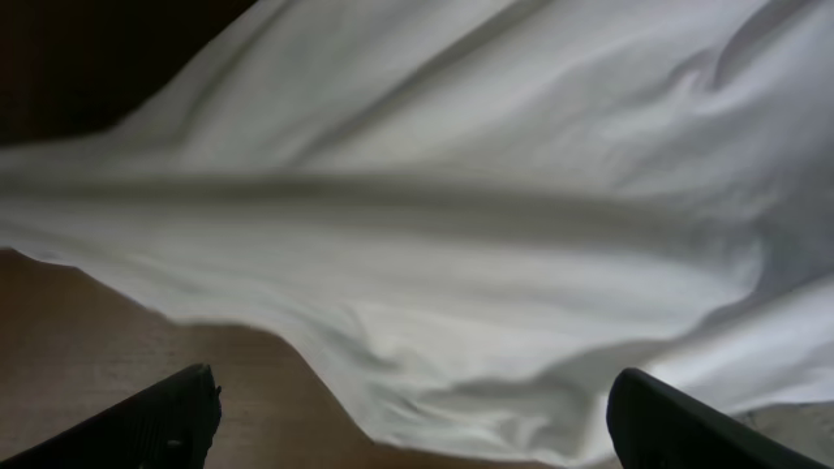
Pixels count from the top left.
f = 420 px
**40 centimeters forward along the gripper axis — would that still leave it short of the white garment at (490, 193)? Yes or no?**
No.

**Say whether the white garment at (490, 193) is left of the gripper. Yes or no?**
No.

